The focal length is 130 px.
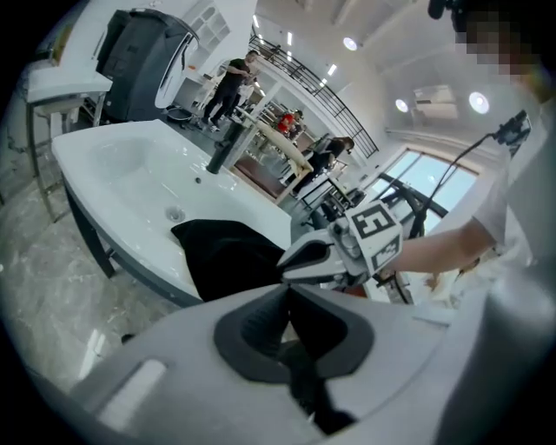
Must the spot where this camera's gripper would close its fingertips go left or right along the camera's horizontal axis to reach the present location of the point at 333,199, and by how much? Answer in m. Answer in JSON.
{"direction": "right", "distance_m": 0.368}

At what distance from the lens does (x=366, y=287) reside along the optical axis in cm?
76.7

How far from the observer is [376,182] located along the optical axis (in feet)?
15.104

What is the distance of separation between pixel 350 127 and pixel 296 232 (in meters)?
5.757

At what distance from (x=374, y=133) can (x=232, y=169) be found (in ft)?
22.518

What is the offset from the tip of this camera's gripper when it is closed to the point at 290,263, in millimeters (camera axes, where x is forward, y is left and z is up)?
(102, -2, -19)

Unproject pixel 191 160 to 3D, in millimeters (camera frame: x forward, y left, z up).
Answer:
(357, 306, 198)

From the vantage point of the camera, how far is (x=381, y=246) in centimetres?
14.1

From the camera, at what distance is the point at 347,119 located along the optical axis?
4452 millimetres

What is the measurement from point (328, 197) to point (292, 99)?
5.481 metres

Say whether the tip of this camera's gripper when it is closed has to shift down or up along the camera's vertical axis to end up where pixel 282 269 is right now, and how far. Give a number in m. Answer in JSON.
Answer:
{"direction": "down", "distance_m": 0.026}

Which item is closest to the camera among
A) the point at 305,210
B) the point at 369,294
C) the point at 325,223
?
the point at 369,294

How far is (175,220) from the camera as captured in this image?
332 mm

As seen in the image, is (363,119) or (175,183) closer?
(175,183)

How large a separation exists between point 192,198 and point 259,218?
0.774ft

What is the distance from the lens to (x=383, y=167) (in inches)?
175.13

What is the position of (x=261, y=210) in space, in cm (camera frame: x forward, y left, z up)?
(45.8, 8.0, 3.4)

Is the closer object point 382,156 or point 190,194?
point 190,194

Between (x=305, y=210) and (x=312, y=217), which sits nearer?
(x=312, y=217)

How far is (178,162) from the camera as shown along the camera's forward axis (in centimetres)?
32.9

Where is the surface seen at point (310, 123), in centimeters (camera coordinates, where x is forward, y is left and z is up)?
(463.6, -106.8, 397.5)

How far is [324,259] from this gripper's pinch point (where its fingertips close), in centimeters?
10.0

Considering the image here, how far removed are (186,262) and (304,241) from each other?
0.694ft

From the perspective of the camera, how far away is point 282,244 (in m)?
0.408

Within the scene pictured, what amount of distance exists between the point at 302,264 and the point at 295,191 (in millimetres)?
2428

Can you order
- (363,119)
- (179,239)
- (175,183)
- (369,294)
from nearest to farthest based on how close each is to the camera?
(179,239)
(175,183)
(369,294)
(363,119)

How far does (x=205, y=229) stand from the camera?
0.282m
